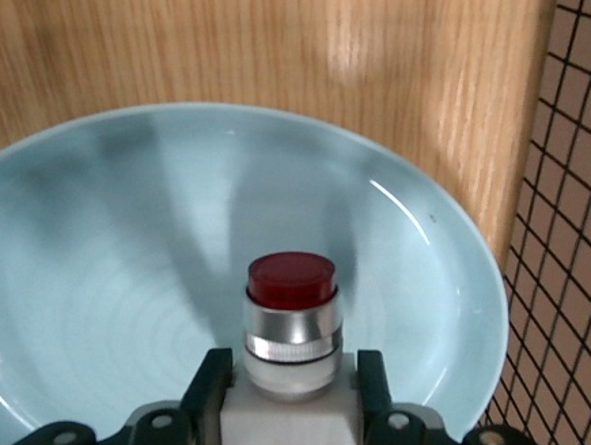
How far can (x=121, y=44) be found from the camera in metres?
0.131

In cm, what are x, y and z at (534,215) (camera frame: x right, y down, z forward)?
(7.3, -0.2, 15.7)

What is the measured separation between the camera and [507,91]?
0.474 feet

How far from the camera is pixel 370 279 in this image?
17.0 cm

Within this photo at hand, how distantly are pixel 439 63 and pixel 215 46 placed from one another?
60mm

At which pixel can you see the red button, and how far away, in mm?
(291, 331), 131 mm

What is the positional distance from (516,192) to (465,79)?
0.043 metres

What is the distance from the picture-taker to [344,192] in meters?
0.151

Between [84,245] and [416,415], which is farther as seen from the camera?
[84,245]

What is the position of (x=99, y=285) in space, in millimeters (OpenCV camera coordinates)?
(-60, 19, 167)

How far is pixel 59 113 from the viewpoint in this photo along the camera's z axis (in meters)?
0.139

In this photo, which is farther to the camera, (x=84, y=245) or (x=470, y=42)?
(x=84, y=245)

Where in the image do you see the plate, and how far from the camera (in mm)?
(65, 275), 164 mm

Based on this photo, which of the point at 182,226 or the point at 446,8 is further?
the point at 182,226

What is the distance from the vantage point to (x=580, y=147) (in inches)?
5.15

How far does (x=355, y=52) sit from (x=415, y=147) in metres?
0.034

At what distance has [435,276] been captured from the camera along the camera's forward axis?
165 millimetres

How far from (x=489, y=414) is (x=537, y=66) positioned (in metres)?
0.138

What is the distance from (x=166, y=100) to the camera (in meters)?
0.139
